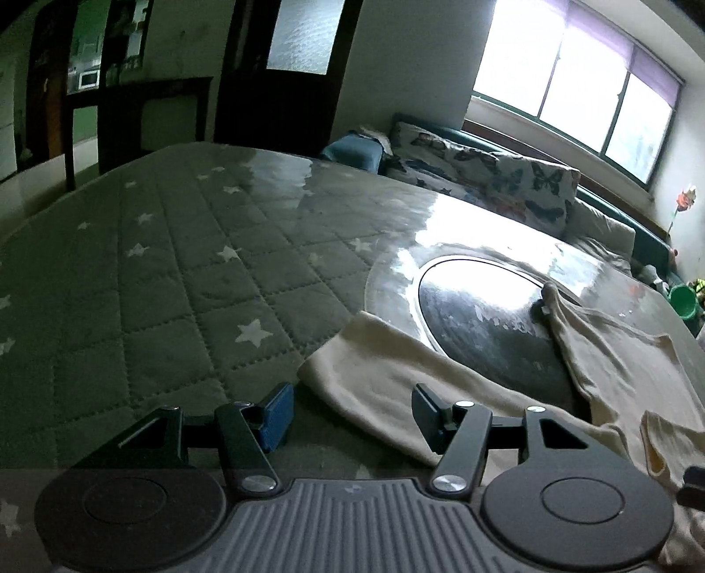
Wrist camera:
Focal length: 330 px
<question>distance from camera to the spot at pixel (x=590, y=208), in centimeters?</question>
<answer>156.6 cm from the camera.</answer>
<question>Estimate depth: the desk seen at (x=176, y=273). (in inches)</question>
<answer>8.8 in.</answer>
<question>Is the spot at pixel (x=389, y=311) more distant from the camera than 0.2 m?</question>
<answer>Yes</answer>
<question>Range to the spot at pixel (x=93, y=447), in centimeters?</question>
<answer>Around 11.1 cm.</answer>
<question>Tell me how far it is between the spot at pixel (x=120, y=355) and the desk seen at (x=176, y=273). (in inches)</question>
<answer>roughly 3.4 in</answer>
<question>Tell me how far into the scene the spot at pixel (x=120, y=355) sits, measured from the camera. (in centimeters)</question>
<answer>Looks like 15.7 cm.</answer>
